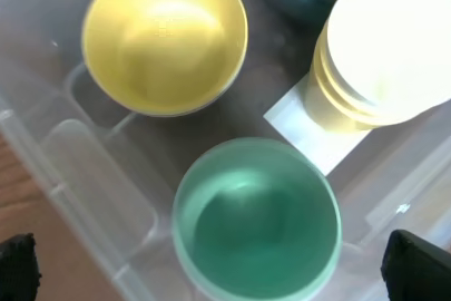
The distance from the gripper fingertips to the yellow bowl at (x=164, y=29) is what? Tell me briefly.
Something like 24.2 cm.
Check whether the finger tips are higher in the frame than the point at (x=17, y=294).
Yes.
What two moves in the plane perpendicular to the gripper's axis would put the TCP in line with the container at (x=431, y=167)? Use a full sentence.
It's 18.6 cm to the right and 8.8 cm down in the gripper's frame.
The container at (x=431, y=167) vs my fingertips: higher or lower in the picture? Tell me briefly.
In the picture, the container at (x=431, y=167) appears higher than the fingertips.
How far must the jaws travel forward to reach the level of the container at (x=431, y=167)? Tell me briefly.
Estimated 17.5 cm.
